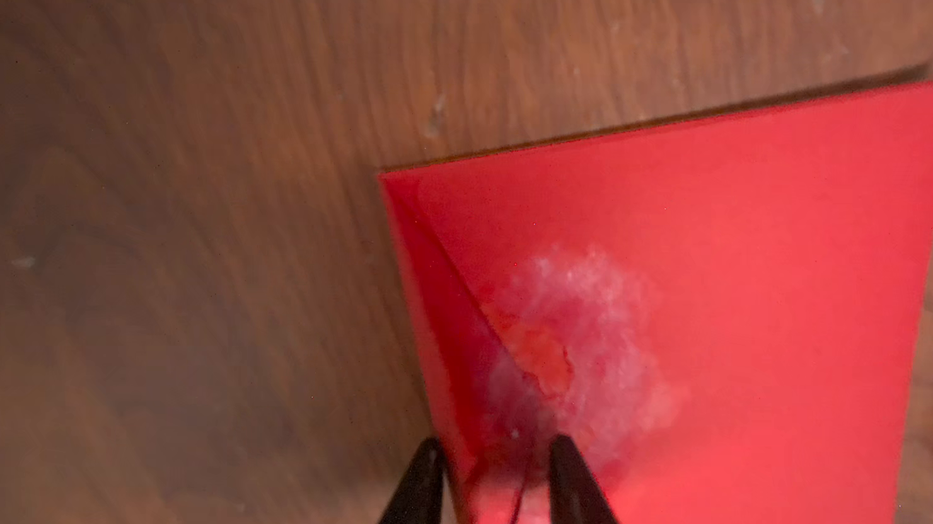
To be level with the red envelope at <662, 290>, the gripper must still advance 0.009 m.
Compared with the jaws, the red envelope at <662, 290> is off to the right.
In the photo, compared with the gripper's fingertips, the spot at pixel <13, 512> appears lower.
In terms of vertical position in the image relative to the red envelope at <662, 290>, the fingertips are further down.
